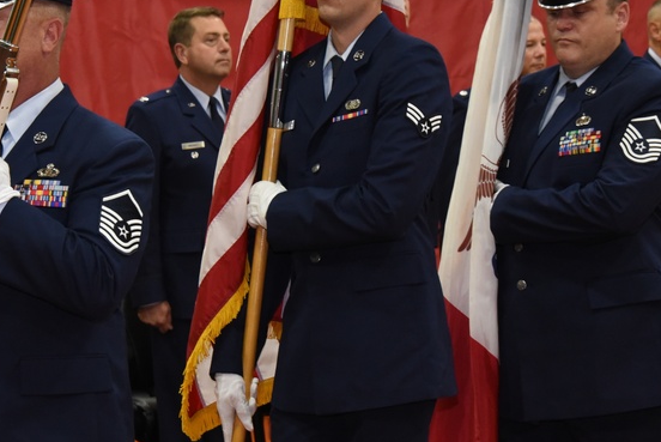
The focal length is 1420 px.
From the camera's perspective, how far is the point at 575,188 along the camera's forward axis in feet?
9.67

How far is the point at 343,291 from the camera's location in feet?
8.98

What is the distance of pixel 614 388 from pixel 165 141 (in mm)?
1938

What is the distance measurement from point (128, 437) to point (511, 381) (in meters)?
1.10

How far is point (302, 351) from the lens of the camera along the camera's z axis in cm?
274

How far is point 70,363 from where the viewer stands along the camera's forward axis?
2.18 metres

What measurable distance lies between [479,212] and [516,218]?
213 millimetres

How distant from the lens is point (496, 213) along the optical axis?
120 inches

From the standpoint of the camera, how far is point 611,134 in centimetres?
304

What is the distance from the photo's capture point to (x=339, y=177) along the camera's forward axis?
279 cm

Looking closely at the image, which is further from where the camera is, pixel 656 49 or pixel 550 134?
pixel 656 49

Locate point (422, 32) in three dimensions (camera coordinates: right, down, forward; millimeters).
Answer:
(449, -922, 6937)

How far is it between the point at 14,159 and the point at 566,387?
4.40 ft

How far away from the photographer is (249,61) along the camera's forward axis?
314 centimetres

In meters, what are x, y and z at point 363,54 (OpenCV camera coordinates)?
(0.07, -0.33, 2.80)

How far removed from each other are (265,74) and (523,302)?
2.48ft

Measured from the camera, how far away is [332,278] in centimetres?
275

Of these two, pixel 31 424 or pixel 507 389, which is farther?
pixel 507 389

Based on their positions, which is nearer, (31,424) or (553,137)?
(31,424)

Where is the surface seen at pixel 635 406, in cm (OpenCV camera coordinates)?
(64, 39, 297)

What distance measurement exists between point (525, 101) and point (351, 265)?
0.77 m

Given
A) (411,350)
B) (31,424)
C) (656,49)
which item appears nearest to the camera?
(31,424)

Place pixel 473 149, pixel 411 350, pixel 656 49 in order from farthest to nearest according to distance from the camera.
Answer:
pixel 656 49 → pixel 473 149 → pixel 411 350
